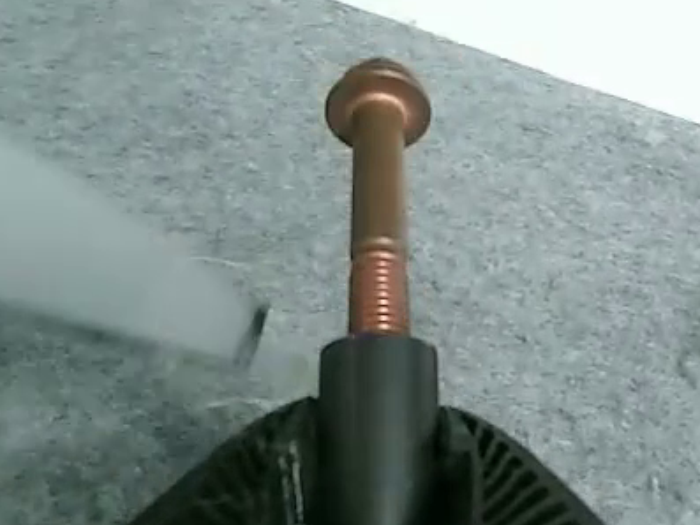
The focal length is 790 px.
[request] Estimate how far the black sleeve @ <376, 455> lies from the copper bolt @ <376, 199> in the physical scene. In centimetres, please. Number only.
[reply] 4.9
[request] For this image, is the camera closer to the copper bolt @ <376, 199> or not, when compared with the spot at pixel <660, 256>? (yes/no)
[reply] yes
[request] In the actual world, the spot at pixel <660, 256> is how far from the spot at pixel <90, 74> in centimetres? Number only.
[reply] 30.2
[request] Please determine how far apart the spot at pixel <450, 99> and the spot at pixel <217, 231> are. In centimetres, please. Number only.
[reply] 18.2
